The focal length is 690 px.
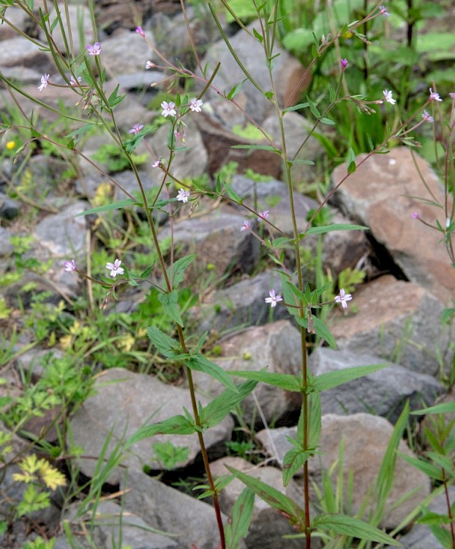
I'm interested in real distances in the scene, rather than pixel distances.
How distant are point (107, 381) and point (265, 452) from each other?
1.91ft

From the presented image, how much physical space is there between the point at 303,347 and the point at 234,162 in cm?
195

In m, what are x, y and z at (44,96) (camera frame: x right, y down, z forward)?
(-1.04, -1.01, 3.86)

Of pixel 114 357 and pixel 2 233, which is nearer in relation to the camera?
pixel 114 357

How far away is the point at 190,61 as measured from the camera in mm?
4384

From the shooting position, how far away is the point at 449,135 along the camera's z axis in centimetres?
154

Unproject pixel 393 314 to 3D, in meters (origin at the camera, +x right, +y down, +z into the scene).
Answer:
(0.65, 0.16, 2.72)

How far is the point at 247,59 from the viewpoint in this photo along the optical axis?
4323 millimetres

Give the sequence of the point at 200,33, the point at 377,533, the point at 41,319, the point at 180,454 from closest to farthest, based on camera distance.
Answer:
the point at 377,533, the point at 180,454, the point at 41,319, the point at 200,33

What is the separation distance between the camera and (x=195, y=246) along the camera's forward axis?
2.87 metres

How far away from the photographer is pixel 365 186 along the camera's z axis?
326cm

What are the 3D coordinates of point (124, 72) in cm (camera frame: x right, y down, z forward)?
(-65, -127, 429)

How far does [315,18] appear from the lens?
4208 millimetres

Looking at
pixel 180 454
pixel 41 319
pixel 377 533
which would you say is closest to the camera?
pixel 377 533

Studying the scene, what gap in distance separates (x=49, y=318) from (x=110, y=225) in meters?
0.63

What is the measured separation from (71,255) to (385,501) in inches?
62.7

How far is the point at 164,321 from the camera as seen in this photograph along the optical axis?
2507mm

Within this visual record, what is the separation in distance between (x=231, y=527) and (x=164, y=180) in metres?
0.82

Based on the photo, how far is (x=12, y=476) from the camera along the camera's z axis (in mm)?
2068

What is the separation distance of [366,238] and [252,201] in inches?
21.8

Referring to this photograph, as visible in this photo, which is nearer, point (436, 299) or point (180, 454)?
point (180, 454)

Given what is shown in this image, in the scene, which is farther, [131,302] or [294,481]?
[131,302]

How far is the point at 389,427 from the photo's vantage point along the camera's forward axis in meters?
2.23
